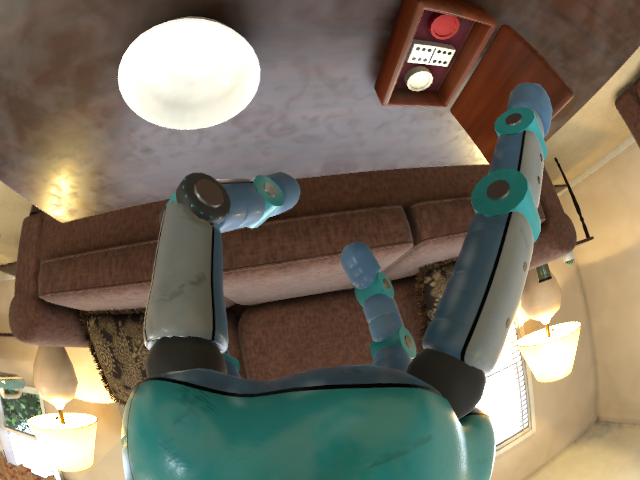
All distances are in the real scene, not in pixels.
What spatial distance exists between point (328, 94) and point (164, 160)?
22.0 centimetres

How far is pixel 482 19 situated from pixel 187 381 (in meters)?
0.290

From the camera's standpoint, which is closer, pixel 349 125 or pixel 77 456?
pixel 349 125

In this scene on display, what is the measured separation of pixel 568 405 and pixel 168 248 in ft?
9.796

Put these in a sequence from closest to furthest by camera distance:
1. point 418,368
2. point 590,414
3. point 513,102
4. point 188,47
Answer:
point 418,368
point 513,102
point 188,47
point 590,414

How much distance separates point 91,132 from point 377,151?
1.251 ft

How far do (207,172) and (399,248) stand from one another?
58.0 cm

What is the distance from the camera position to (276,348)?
115.5 centimetres

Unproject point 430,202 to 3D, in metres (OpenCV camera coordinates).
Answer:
(0.339, -0.115, 0.831)

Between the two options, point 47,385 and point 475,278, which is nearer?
point 475,278

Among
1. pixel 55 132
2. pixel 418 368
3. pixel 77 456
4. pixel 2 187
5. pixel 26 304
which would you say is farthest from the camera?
pixel 77 456

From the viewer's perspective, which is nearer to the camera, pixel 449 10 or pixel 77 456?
pixel 449 10

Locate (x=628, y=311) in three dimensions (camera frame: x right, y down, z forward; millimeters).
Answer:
(2565, 594, 1325)

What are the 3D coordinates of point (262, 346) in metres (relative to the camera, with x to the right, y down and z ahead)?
(-0.246, 0.455, 1.152)

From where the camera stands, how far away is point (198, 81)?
0.718ft

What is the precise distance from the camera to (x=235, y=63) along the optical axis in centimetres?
20.4

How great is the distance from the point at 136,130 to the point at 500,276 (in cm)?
34.4

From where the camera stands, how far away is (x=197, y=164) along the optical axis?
349 mm

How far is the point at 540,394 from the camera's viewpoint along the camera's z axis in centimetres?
154.5

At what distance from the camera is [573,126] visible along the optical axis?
1071mm

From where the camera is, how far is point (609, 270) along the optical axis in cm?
154.9

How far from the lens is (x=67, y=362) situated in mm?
1043

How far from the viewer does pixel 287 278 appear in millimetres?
820
